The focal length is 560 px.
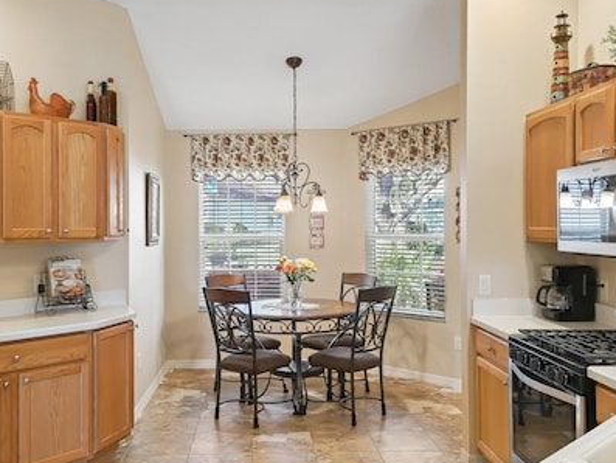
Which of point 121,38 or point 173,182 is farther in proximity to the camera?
point 173,182

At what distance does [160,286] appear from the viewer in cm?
539

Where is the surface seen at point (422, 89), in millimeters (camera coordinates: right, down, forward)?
(1014, -1268, 5061)

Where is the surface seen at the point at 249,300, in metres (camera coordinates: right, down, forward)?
(-0.43, 0.50, 4.05)

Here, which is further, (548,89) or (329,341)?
(329,341)

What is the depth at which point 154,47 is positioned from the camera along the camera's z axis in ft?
14.0

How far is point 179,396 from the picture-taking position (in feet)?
15.5

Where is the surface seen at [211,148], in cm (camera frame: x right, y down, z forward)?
(-100, -86, 573)

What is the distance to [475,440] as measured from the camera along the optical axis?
3.36 m

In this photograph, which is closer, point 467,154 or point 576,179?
point 576,179

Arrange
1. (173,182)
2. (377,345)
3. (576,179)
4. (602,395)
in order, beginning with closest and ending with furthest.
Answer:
(602,395), (576,179), (377,345), (173,182)

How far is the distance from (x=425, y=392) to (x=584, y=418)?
2849 mm

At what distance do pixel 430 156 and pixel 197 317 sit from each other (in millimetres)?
2815

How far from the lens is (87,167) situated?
11.0 feet

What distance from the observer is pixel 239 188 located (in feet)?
19.3

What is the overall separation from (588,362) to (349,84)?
337cm

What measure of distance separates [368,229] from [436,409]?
75.5 inches

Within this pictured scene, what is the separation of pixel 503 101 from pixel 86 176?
2.52m

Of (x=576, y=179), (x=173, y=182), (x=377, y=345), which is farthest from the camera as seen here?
(x=173, y=182)

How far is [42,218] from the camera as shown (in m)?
3.16

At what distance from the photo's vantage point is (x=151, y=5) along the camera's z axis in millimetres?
3734

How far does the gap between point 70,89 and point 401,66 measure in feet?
8.52

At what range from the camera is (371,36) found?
423 centimetres
